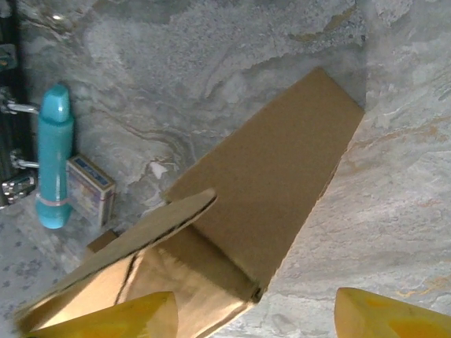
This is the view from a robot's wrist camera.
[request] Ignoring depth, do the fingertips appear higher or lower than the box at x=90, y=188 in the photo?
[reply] lower
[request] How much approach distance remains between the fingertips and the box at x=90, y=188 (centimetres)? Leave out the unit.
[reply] 25.8
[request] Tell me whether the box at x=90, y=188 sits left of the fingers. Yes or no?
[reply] yes
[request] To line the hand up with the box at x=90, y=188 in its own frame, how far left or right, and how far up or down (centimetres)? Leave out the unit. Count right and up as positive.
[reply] (-19.2, -8.1)
